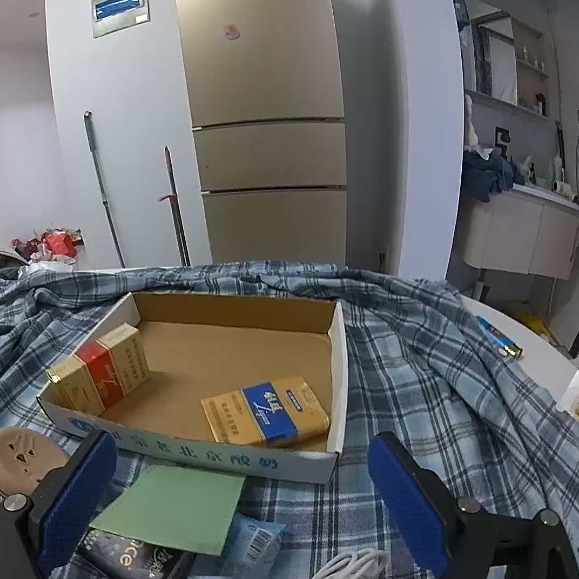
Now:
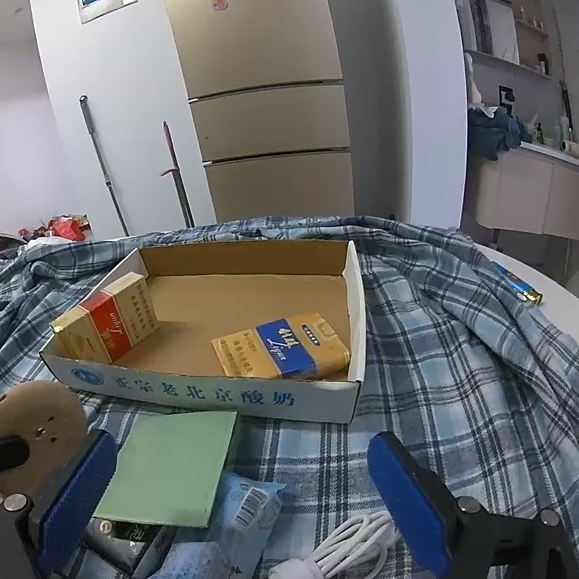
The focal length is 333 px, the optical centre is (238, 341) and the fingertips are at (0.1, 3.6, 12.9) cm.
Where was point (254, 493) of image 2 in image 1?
[261, 534]
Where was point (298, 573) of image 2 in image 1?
out of view
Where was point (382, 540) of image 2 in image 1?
[367, 573]
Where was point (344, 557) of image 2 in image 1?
out of view
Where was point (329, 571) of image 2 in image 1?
out of view
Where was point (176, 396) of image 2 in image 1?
[169, 452]
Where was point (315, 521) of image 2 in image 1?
[309, 556]
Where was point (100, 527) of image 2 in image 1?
[120, 560]
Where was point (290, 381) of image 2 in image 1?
[274, 449]
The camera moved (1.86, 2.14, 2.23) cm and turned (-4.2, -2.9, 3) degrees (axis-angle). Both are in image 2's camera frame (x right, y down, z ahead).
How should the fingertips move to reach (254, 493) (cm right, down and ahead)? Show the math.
Same point in image 1: (261, 534)
Lens distortion: too large to triangulate
Depth ≈ 14.5 cm
Right of the camera ≈ 0.7 cm
Down from the camera ≈ 7.2 cm
From the fingertips = (right, down, depth) − fingertips = (0.7, 7.2, 14.5) − (0.1, 3.6, 12.9) = (0.6, 3.6, 1.6) cm
Would the fingertips close on that exact spot? no
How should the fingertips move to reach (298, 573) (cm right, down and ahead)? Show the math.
Same point in image 1: out of view, so can't triangulate
Depth ≈ 11.1 cm
Right of the camera ≈ 2.4 cm
Down from the camera ≈ 9.5 cm
From the fingertips = (right, down, depth) − fingertips = (2.4, 9.5, 11.1) − (0.1, 3.6, 12.9) = (2.3, 5.9, -1.8) cm
Would the fingertips close on that exact spot? no
